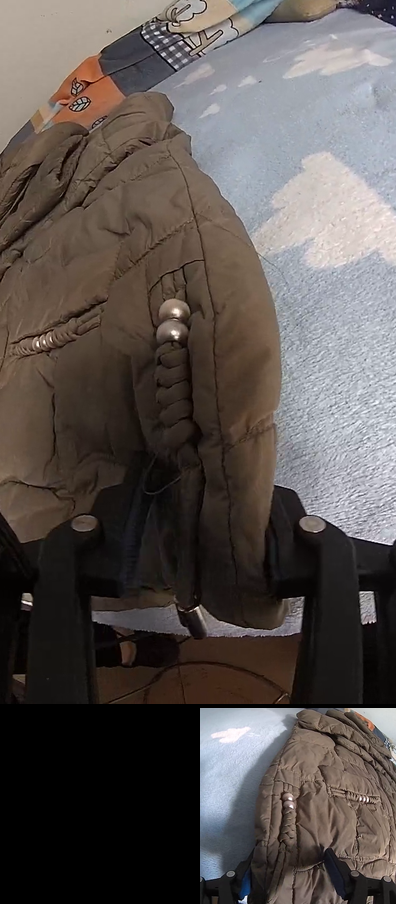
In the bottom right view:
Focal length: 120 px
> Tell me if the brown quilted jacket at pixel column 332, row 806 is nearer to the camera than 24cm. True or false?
true
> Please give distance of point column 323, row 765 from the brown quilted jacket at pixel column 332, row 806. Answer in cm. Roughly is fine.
7cm
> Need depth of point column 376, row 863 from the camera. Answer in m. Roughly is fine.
0.12m
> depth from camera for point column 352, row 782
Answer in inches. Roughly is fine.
7in
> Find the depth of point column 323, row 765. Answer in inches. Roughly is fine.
7in
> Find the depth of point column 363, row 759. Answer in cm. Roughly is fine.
27cm
